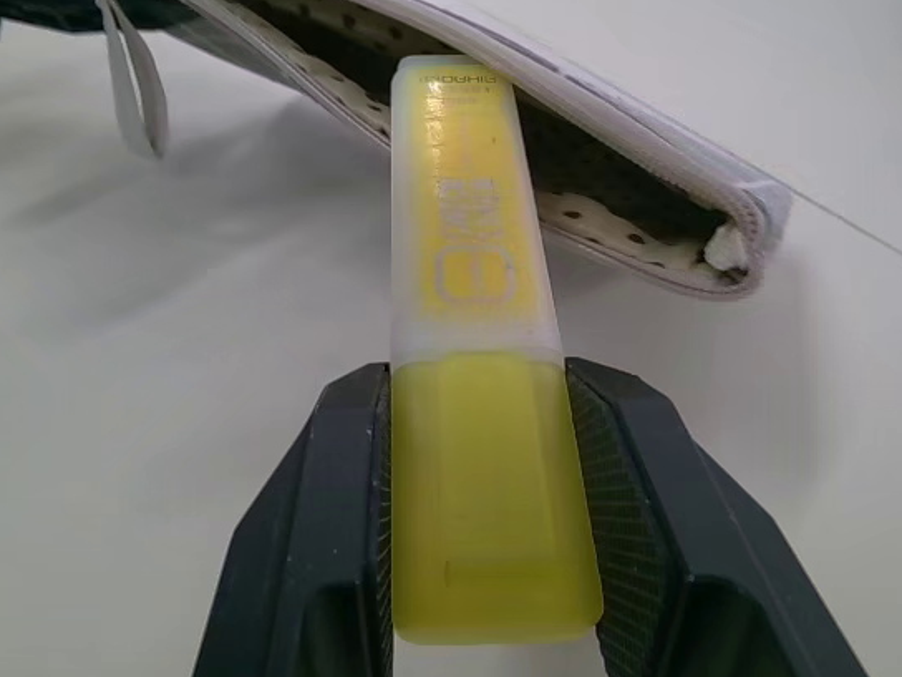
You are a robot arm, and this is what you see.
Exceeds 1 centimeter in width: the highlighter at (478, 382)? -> yes
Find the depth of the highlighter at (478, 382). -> I'd say 88 millimeters.
